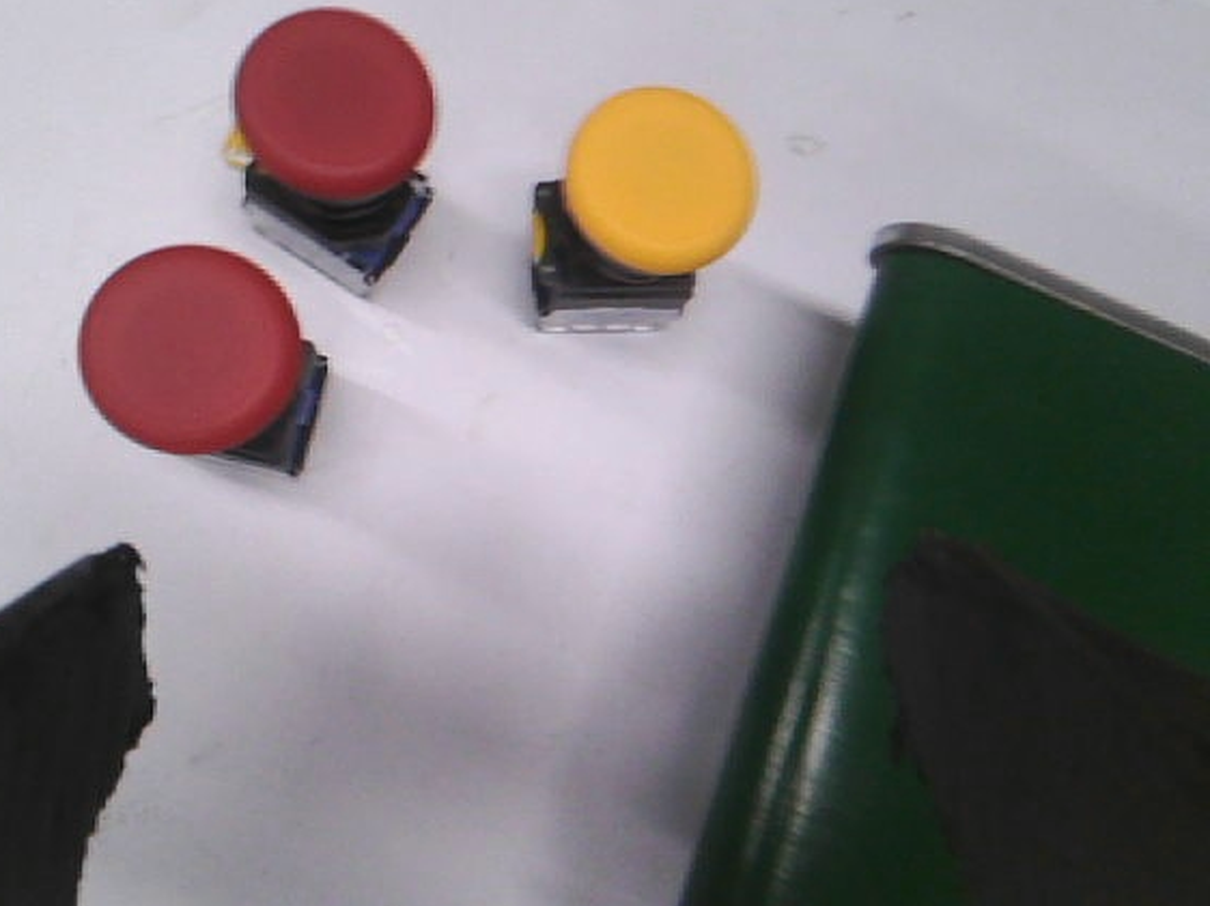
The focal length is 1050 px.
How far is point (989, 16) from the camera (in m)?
0.306
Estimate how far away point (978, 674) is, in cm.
8.9
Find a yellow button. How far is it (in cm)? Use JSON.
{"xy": [662, 186], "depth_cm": 20.3}
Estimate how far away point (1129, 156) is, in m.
0.302
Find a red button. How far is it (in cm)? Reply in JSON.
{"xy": [192, 354], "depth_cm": 18.7}
